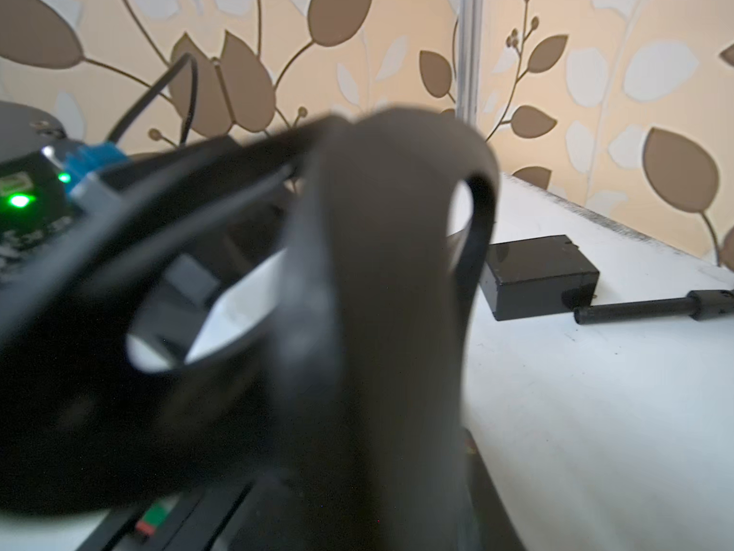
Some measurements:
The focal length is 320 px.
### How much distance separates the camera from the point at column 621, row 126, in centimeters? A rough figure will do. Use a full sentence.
Along the camera's viewing axis, the point at column 621, row 126 is 41 centimeters out.

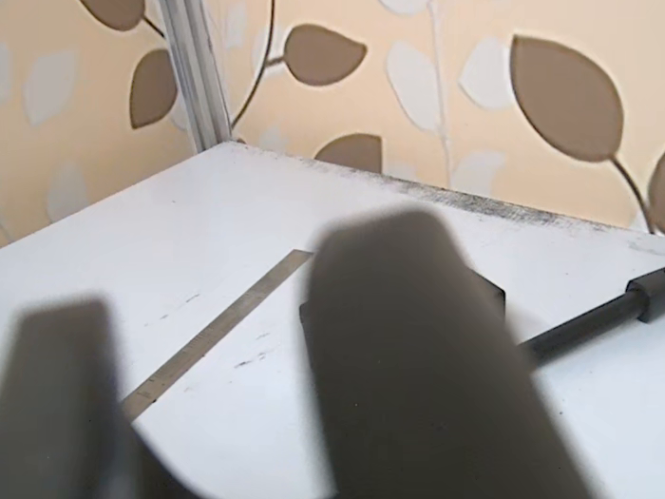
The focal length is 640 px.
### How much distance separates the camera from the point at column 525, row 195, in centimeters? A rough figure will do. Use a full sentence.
Along the camera's viewing axis, the point at column 525, row 195 is 56 centimeters out.

